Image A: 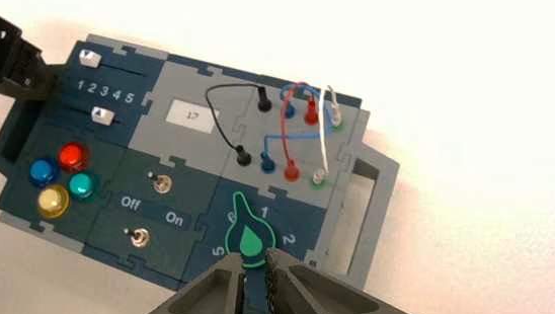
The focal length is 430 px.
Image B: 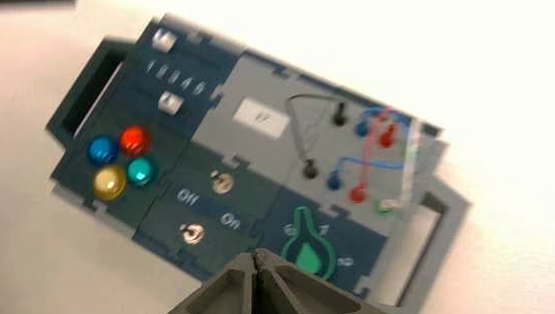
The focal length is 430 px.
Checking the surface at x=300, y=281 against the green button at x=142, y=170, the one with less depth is the surface at x=300, y=281.
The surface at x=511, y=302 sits 0.42 m from the camera.
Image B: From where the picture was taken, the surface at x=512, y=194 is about 0.46 m away.
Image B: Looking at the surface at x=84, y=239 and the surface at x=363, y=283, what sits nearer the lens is the surface at x=363, y=283.
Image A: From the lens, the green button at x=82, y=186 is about 0.38 m away.
